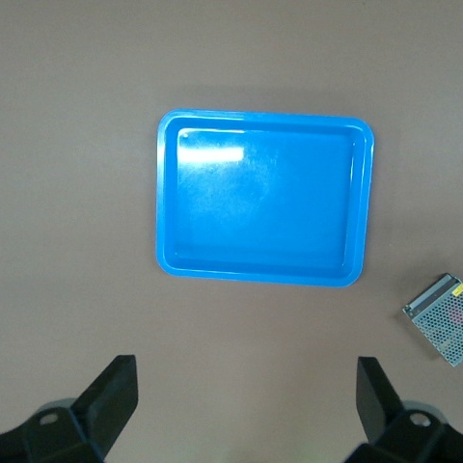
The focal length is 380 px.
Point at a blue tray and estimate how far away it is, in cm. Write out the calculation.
Pixel: (263, 193)
Edges: (157, 191), (368, 203)
Size in the image = √((368 − 157)² + (203 − 191)²) = 211 px
Real size ≈ 33.5 cm
Distance from the camera = focal length × real size ÷ size in the image = 380 × 33.5 ÷ 211 = 60.3 cm
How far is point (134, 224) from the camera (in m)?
0.630
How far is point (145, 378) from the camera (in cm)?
67.2
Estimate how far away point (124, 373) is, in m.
0.138
